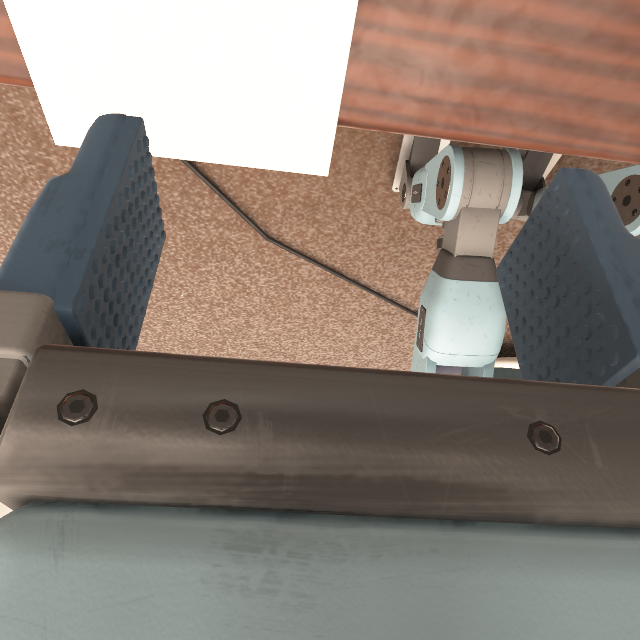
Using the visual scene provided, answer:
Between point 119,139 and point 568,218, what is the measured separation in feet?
0.323

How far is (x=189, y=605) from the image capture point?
0.051 m

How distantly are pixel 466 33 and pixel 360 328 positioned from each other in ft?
5.492

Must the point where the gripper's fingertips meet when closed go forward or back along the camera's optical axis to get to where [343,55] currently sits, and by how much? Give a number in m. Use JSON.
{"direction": "forward", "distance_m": 0.298}

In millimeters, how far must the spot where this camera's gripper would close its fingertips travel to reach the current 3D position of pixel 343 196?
1402

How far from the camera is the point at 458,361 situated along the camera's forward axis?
0.903 metres

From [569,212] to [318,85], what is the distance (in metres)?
0.389

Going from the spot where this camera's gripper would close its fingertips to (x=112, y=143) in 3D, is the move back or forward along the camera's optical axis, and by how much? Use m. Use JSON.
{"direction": "back", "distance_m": 0.027}

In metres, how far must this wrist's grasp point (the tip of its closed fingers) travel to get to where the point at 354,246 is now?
1.553

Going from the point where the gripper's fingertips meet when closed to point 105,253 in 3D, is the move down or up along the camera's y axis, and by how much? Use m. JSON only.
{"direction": "down", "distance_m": 0.018}

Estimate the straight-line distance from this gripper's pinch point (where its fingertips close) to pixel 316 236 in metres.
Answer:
1.519

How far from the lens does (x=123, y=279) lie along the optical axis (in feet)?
0.332

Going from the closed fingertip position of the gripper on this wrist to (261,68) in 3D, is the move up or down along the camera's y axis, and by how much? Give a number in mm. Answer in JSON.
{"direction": "up", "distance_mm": 191}

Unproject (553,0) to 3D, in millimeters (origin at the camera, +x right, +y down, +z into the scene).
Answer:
(183, -250, 390)

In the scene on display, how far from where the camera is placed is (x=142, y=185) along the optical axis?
0.109m

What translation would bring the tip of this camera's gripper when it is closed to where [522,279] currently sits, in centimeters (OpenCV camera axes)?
(4.6, 1.9, 0.3)

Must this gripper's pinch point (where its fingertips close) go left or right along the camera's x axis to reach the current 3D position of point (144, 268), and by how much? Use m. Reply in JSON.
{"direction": "left", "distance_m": 0.049}

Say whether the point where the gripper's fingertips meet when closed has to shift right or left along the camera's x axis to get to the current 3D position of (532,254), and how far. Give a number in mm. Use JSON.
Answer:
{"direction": "right", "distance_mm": 47}

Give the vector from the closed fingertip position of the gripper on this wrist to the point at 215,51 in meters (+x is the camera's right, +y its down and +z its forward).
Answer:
(-0.096, -0.200, 0.298)

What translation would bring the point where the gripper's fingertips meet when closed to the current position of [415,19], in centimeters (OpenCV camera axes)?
(7.1, -21.4, 27.6)
